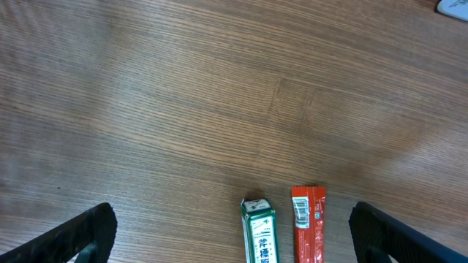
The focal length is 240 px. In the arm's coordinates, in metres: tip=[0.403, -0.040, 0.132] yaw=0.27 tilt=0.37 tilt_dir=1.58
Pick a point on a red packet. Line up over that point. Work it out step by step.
Red packet: pixel (308, 194)
Spot straight below the gripper: (219, 151)
Gap right in the picture ≈ 0.092 m
Gap up in the picture ≈ -0.045 m
Picture right, in the arm's axes = (cos(yaw), sin(yaw)) = (cos(0.27), sin(0.27)) = (0.964, 0.267)
Picture up, in the arm's axes = (-sin(yaw), cos(yaw)) = (-0.267, 0.964)
Move = gap right × picture right + gap up × picture up = 0.092 × (0.964, 0.267) + (-0.045) × (-0.267, 0.964) = (0.101, -0.019) m
Goal = tip + move = (0.403, -0.040) + (0.101, -0.019) = (0.504, -0.059) m
Distance to move = √(0.101² + (-0.019)²) = 0.103 m
Lined up to begin with (within 0.02 m)? 0.103 ≥ 0.02, so no
